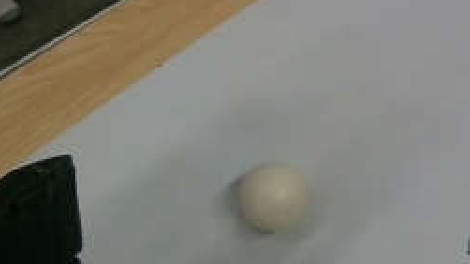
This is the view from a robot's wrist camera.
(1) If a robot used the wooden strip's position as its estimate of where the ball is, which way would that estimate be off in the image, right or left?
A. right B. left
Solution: B
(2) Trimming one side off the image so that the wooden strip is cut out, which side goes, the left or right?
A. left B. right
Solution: A
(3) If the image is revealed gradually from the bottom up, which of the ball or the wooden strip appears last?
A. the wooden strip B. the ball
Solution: A
